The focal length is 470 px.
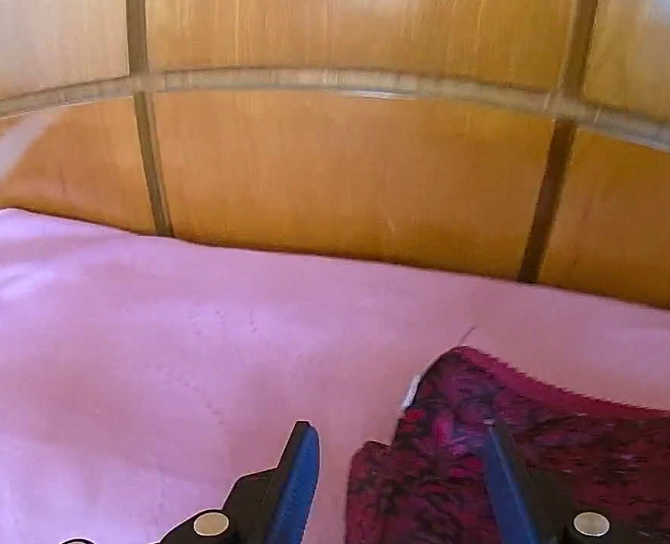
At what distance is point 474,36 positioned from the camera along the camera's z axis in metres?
0.322

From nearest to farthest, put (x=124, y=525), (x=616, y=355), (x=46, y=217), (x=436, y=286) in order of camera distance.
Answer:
(x=124, y=525) → (x=616, y=355) → (x=436, y=286) → (x=46, y=217)

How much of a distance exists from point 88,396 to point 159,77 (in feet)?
0.909

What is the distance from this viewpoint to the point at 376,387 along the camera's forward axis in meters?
0.287

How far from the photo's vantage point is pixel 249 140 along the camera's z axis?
415 millimetres

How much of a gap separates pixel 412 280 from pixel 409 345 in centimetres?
8.7

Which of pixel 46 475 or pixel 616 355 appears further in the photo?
pixel 616 355

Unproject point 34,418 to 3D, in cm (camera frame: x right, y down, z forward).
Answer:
(-20.4, 8.8, 25.8)

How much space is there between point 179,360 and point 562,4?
14.89 inches

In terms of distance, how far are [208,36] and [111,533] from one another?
364mm

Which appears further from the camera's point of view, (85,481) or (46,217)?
(46,217)

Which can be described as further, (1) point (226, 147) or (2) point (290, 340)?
(1) point (226, 147)

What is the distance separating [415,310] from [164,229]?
292 millimetres

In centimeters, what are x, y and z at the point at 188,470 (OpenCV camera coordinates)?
(-8.3, 10.4, 23.3)

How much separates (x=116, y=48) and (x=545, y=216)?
0.423 meters

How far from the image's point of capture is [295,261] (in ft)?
1.389

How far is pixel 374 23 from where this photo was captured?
33.1cm

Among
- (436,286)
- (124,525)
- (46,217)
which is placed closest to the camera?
(124,525)

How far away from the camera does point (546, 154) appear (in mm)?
365

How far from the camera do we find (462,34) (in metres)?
0.323

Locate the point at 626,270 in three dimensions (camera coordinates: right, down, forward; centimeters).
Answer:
(28.6, -0.7, 40.7)

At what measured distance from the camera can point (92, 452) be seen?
0.240m

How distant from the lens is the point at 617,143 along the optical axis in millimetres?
341
